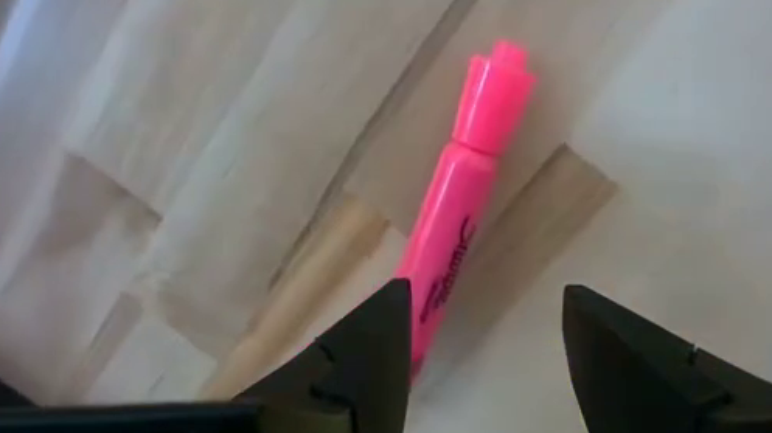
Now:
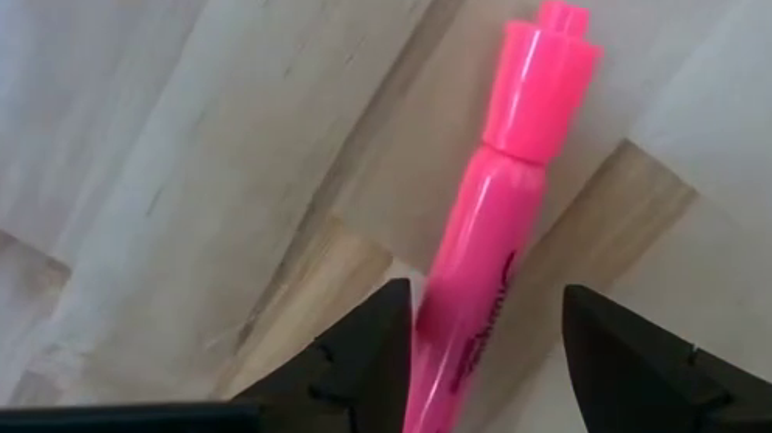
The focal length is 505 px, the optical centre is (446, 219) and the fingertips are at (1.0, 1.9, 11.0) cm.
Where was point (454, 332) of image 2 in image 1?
[425, 275]
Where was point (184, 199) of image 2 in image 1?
[244, 172]
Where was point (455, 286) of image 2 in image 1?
[428, 242]
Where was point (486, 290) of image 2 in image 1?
[449, 244]
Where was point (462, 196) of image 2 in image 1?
[435, 177]
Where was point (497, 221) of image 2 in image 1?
[459, 193]
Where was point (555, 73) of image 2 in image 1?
[500, 92]
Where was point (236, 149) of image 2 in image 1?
[282, 141]
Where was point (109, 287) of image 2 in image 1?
[186, 233]
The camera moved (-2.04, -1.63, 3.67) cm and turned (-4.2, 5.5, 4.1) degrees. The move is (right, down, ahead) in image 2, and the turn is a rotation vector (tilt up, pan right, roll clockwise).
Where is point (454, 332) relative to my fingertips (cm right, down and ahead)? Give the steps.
Same point in image 1: (425, 275)
Lens distortion: small
Without the rotation = (425, 275) rotated by (4.2, -5.5, -4.1) degrees = (379, 241)
Parallax in y = 241 - 332 = -91 px
Pixels from centre = 241 - 219 = 22 px
Depth = (focal length * move down - pixels from centre * move ahead) / parallax = (505 * (-1.63) - 22 * 3.67) / (-91) = (-823.15 - 80.74) / (-91) = -903.89 / (-91) = 9.9 cm
Right of the camera = (x - centre x) * depth / focal length = (454 - 446) * 9.9 / 505 = 0.2 cm
Down from the camera = (y - centre y) * depth / focal length = (332 - 219) * 9.9 / 505 = 2.2 cm
Offset = (right, down, depth) - fingertips = (0.2, 2.2, 9.9) - (1.0, 1.9, 11.0) = (-0.8, 0.3, -1.1) cm
Between the fingers? yes
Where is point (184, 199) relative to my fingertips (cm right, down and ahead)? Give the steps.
Same point in image 1: (244, 172)
Lens distortion: small
Without the rotation = (244, 172) rotated by (4.2, -5.5, -4.1) degrees = (179, 149)
Parallax in y = 149 - 199 = -50 px
Pixels from centre = 149 - 219 = -70 px
Depth = (focal length * move down - pixels from centre * move ahead) / parallax = (505 * (-1.63) - (-70) * 3.67) / (-50) = (-823.15 - (-256.9)) / (-50) = -566.25 / (-50) = 11.3 cm
Right of the camera = (x - centre x) * depth / focal length = (184 - 446) * 11.3 / 505 = -5.9 cm
Down from the camera = (y - centre y) * depth / focal length = (199 - 219) * 11.3 / 505 = -0.4 cm
Offset = (right, down, depth) - fingertips = (-5.9, -0.4, 11.3) - (1.0, 1.9, 11.0) = (-6.9, -2.3, 0.3) cm
Between the fingers? no
